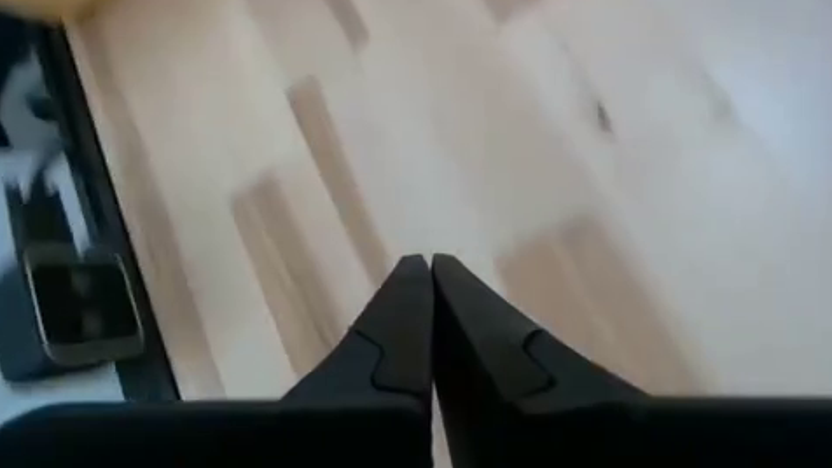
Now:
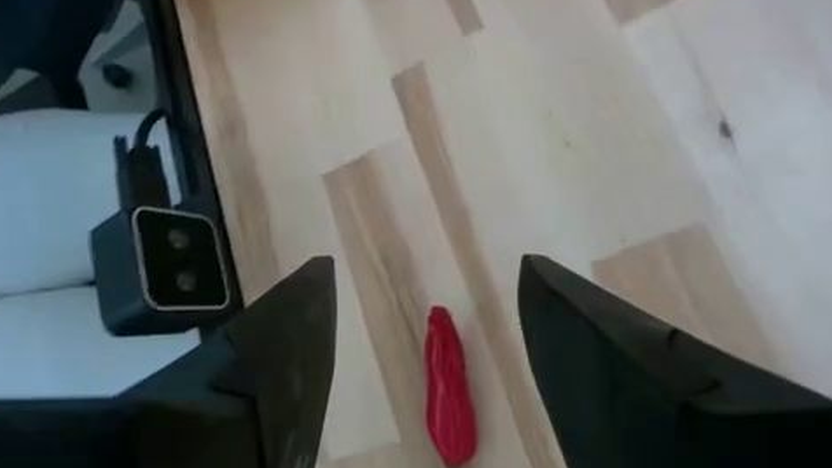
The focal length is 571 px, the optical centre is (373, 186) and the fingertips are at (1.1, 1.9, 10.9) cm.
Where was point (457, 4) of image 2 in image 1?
[343, 16]
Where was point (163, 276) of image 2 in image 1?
[67, 325]
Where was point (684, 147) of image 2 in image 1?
[566, 136]
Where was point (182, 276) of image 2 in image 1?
[87, 319]
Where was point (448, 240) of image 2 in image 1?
[356, 252]
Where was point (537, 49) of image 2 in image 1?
[423, 55]
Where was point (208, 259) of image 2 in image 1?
[116, 297]
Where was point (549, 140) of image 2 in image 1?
[443, 143]
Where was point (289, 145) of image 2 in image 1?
[192, 171]
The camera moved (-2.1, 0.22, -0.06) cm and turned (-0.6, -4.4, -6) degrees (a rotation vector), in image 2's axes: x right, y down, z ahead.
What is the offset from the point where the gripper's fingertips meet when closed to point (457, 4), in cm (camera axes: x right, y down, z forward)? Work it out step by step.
Match in image 1: (343, 16)
Lens distortion: small
Corrected for the turn = (343, 16) rotated by (0.6, 4.4, 6) degrees = (405, 10)
Disparity in x = 405 - 457 = -52 px
Pixels from centre = 405 - 373 = 32 px
Depth = (focal length * move right - pixels from centre * move ahead) / disparity = (571 * (-2.1) - 32 * (-0.06)) / (-52) = (-1199.1 - (-1.92)) / (-52) = -1197.18 / (-52) = 23.0 cm
Right of the camera = (x - centre x) * depth / focal length = (457 - 373) * 23.0 / 571 = 3.4 cm
Down from the camera = (y - centre y) * depth / focal length = (4 - 186) * 23.0 / 571 = -7.3 cm
Offset = (right, down, depth) - fingertips = (3.4, -7.3, 23.0) - (1.1, 1.9, 10.9) = (2.3, -9.2, 12.1) cm
Would the fingertips close on that exact spot? no
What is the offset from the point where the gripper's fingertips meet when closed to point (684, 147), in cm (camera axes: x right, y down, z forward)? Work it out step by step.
Match in image 1: (566, 136)
Lens distortion: small
Corrected for the turn = (566, 136) rotated by (0.6, 4.4, 6) degrees = (621, 152)
Disparity in x = 621 - 684 = -63 px
Pixels from centre = 621 - 373 = 248 px
Depth = (focal length * move right - pixels from centre * move ahead) / disparity = (571 * (-2.1) - 248 * (-0.06)) / (-63) = (-1199.1 - (-14.88)) / (-63) = -1184.22 / (-63) = 18.8 cm
Right of the camera = (x - centre x) * depth / focal length = (684 - 373) * 18.8 / 571 = 10.2 cm
Down from the camera = (y - centre y) * depth / focal length = (147 - 186) * 18.8 / 571 = -1.3 cm
Offset = (right, down, depth) - fingertips = (10.2, -1.3, 18.8) - (1.1, 1.9, 10.9) = (9.1, -3.2, 7.9) cm
Would the fingertips close on that exact spot? no
